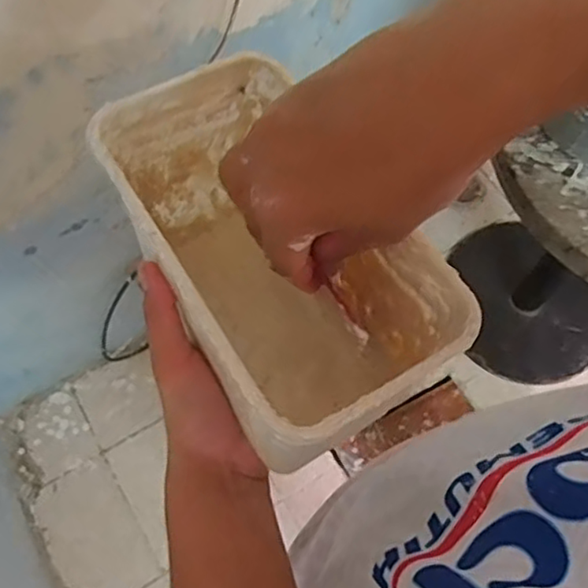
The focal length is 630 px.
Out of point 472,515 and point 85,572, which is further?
point 85,572

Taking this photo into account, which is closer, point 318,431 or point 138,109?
point 318,431

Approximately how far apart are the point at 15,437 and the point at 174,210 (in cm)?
122.6

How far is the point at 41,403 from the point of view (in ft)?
4.797

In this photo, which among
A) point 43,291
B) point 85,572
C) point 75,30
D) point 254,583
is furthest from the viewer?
point 85,572

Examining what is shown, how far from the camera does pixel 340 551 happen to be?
38.8 centimetres

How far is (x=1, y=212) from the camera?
88.2cm

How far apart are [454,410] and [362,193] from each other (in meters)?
1.314

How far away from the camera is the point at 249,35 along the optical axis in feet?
2.889

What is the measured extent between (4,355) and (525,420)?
1.144 metres

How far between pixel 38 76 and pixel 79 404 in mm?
900

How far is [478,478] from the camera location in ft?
1.070

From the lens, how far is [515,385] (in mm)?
1482

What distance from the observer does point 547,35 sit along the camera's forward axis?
8.04 inches

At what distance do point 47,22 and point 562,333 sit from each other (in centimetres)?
130.2

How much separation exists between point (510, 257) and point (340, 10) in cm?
81.9

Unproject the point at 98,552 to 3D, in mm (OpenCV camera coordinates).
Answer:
(-416, 548, 1333)

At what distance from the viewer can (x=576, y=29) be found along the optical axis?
204 mm

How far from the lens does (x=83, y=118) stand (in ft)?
2.719

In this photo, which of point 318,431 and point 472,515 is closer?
point 318,431

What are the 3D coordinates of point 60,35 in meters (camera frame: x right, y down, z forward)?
(-0.266, -0.294, 0.714)

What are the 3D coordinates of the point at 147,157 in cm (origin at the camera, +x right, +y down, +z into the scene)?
(-8.1, -7.6, 34.7)

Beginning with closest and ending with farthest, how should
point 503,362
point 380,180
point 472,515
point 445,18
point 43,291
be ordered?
point 445,18 → point 380,180 → point 472,515 → point 43,291 → point 503,362
